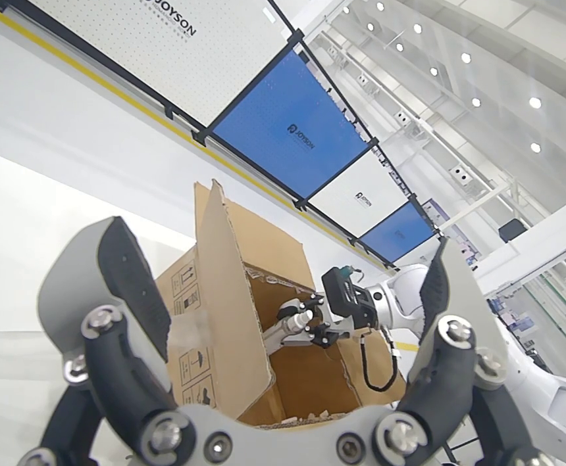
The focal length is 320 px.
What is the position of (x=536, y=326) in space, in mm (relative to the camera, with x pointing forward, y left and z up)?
(6026, -5022, -1863)

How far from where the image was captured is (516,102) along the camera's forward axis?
5.437 metres

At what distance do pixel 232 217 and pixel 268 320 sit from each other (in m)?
0.244

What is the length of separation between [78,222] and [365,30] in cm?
834.0

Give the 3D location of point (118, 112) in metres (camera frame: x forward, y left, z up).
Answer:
(1.996, 1.071, 0.790)

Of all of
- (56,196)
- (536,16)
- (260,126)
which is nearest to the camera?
(56,196)

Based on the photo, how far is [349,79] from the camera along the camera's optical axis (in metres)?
6.893

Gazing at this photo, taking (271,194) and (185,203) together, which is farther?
(271,194)

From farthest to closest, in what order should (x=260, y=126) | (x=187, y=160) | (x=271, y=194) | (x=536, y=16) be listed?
(x=536, y=16)
(x=271, y=194)
(x=260, y=126)
(x=187, y=160)

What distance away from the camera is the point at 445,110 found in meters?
6.758

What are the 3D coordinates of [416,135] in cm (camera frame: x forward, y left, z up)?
(658.2, -284.1, 208.3)

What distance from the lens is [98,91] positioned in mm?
1954

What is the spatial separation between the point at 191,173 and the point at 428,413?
2.332 m

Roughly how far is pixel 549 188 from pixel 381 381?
7078mm

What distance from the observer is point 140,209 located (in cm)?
161.1

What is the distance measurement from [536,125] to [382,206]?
3882mm

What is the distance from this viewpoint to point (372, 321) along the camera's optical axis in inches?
19.77

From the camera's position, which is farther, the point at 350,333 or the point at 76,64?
the point at 76,64

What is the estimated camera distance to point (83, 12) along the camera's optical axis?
1835 millimetres

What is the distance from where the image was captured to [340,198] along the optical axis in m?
3.715

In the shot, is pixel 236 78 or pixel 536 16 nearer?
pixel 236 78

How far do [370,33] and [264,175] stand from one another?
597.1 cm

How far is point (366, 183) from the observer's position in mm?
3649
